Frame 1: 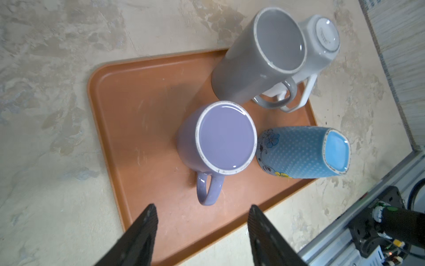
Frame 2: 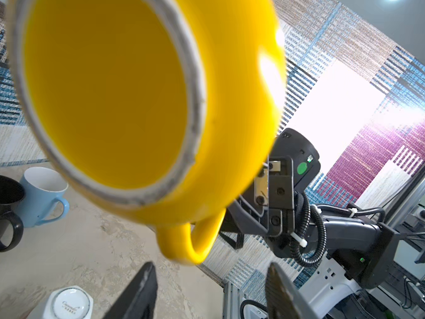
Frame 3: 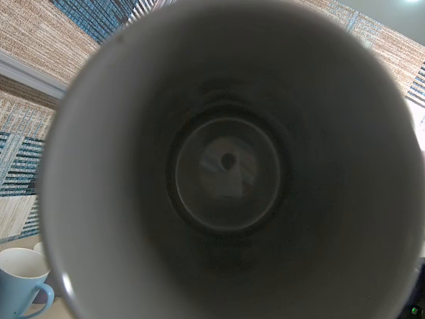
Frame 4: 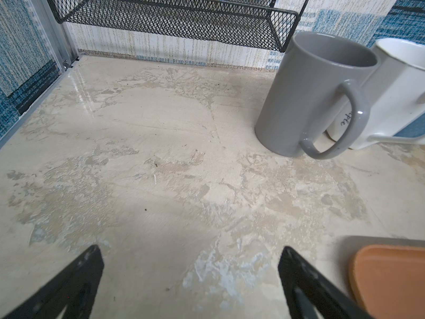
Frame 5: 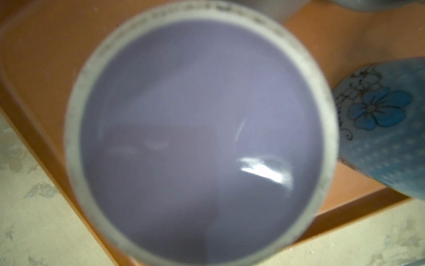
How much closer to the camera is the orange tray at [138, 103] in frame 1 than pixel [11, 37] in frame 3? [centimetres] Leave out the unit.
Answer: 26.5
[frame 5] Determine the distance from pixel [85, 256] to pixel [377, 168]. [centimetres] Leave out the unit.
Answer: 27.0
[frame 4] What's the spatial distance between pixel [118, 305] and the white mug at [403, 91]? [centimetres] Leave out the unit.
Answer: 31.9
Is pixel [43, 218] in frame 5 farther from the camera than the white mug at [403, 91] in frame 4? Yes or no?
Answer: No
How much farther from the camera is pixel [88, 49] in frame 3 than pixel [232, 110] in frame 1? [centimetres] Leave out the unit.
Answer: 47.3
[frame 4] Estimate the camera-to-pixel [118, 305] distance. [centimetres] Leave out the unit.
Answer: 12.9
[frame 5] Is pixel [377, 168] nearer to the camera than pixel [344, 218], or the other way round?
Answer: pixel [377, 168]
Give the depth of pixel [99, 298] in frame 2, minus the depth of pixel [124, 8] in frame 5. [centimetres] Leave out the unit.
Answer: 32.9
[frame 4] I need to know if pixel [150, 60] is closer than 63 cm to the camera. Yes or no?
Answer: Yes
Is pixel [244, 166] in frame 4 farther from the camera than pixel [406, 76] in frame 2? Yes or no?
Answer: No
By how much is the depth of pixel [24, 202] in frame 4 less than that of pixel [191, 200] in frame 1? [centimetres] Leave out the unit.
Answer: 6.9
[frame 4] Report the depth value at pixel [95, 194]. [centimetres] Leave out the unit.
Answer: 17.3
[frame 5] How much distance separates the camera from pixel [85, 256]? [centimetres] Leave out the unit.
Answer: 16.4
